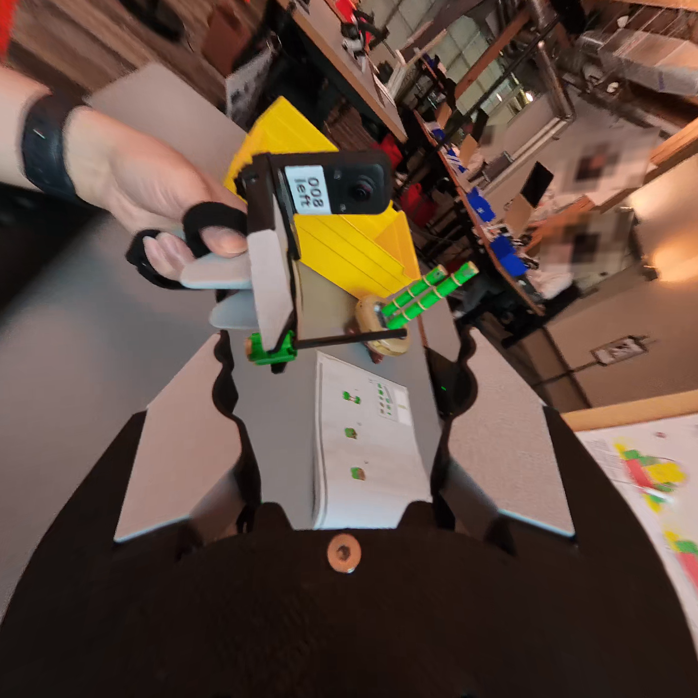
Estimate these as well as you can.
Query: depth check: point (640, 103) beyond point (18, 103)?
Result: Yes.
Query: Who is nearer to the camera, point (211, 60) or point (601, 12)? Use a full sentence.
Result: In this photo, of point (211, 60) and point (601, 12), the one closer to the camera is point (211, 60).
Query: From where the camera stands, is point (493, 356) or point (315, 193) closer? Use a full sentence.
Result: In this photo, of point (493, 356) and point (315, 193), the one closer to the camera is point (493, 356).
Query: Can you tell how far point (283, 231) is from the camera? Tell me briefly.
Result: The photo places point (283, 231) at a depth of 184 millimeters.
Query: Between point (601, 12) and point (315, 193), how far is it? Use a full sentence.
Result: The real-world distance between point (315, 193) and point (601, 12) is approximately 7580 millimeters.
